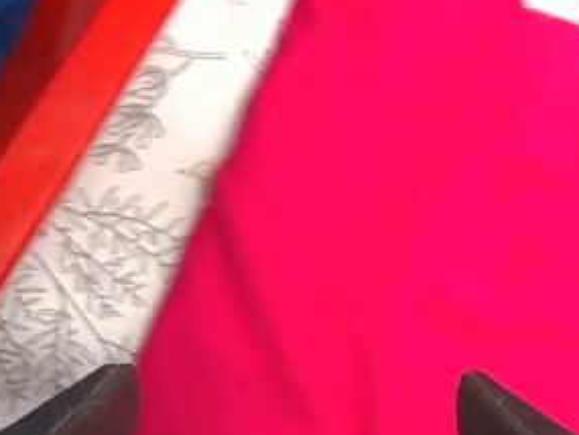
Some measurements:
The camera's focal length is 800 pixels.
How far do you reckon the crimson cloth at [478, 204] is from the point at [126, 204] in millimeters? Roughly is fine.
115
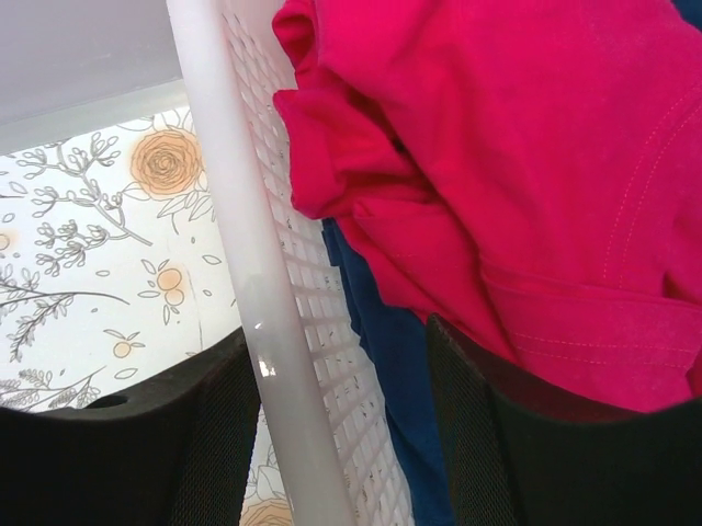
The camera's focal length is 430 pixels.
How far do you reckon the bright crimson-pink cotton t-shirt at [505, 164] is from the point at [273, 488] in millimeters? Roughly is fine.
179
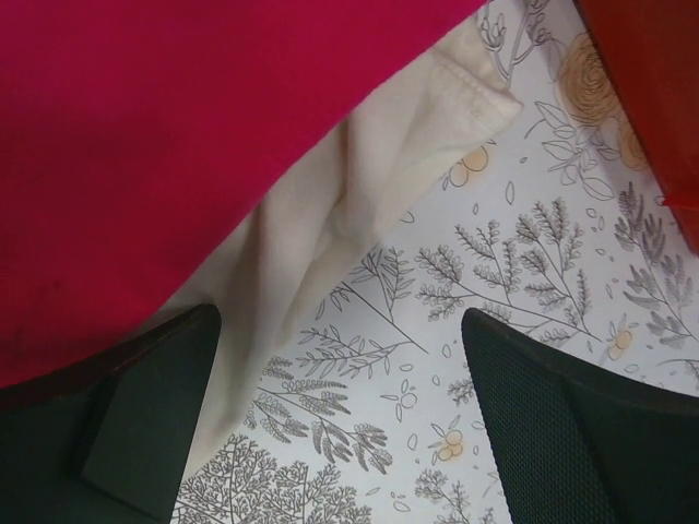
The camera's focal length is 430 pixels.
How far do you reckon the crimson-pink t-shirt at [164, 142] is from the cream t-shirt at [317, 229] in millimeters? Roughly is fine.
62
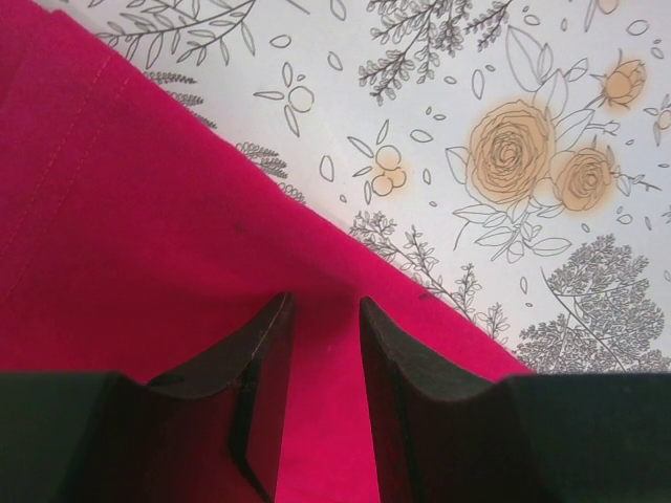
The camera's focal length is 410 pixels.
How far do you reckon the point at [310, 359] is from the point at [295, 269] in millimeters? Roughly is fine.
40
